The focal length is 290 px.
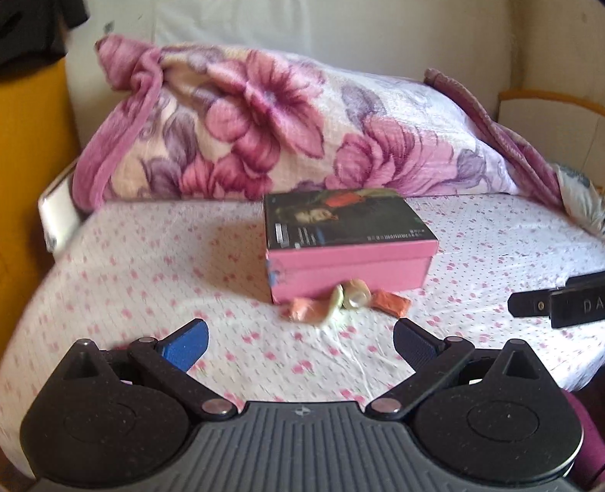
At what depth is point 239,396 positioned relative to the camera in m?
0.323

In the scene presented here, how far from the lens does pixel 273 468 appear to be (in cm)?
4.1

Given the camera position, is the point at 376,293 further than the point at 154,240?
No

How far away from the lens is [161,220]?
0.688 meters

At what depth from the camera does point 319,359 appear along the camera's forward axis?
375 millimetres

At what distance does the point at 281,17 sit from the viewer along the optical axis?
3.310ft

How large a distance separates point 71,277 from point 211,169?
45.1 cm

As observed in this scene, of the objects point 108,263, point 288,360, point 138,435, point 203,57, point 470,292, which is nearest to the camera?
point 138,435

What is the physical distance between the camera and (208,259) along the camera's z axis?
56.4 centimetres

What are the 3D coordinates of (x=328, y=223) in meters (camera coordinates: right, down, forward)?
(0.043, -0.037, 0.472)

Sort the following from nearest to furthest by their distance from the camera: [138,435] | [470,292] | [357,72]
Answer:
[138,435] → [470,292] → [357,72]

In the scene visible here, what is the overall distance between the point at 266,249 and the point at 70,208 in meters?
0.800

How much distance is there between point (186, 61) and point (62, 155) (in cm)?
88.9

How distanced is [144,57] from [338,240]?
0.813 metres

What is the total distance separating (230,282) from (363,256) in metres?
0.240

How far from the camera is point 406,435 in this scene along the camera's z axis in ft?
0.158

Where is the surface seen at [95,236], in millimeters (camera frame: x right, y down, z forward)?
(-542, -28, 614)

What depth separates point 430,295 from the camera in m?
0.477

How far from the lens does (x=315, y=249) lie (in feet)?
1.361

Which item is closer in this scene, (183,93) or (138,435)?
(138,435)

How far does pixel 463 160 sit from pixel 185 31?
1.278 metres

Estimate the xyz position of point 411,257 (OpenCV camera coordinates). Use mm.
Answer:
(180, 19, 451)

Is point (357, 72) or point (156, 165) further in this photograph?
point (357, 72)
